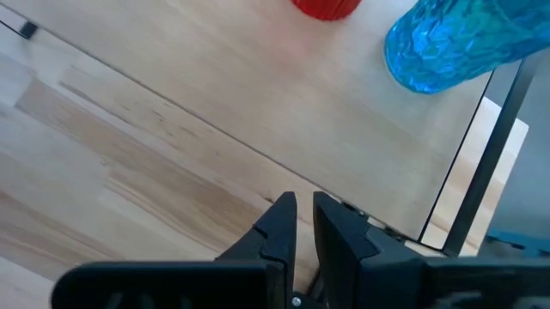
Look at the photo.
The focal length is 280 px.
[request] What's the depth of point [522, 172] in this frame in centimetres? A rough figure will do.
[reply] 137
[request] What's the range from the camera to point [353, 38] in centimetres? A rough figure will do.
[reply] 20
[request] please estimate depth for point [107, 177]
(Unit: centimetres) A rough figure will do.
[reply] 30
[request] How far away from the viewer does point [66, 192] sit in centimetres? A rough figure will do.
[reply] 29
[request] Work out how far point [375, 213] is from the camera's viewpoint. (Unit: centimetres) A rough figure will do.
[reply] 19
